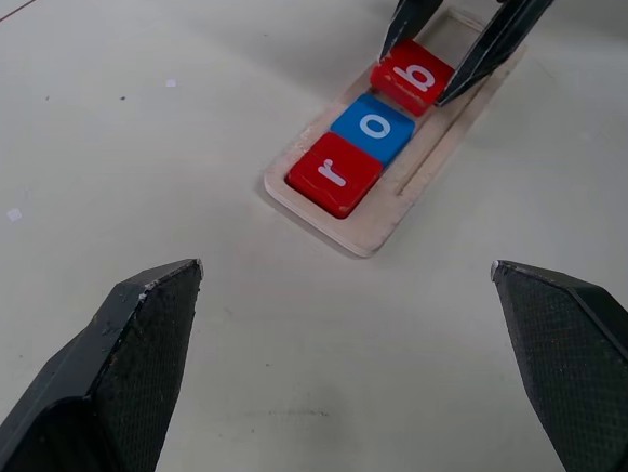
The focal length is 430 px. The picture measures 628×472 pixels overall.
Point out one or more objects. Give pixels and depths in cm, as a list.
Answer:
- tray (416, 178): 19.4 cm

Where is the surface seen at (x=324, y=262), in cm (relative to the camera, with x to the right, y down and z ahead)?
(0.4, 1.1, 17.6)

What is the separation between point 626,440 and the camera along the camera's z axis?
61 mm

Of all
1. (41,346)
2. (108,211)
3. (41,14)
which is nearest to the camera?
(41,346)

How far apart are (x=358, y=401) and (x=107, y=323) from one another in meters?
0.11

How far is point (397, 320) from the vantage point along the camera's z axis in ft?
0.55

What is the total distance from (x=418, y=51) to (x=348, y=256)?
10.9 centimetres

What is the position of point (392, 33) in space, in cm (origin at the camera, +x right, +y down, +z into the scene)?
(3.8, -9.8, 20.8)

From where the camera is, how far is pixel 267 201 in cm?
18.5

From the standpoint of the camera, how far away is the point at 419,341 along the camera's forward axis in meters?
0.16

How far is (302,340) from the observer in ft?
0.53

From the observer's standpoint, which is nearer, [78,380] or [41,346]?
[78,380]

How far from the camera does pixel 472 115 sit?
0.22 meters

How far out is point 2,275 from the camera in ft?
0.53

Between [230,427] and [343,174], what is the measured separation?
108 millimetres

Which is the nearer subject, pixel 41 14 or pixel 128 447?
pixel 128 447

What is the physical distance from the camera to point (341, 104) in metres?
0.21

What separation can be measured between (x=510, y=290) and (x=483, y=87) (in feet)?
0.54
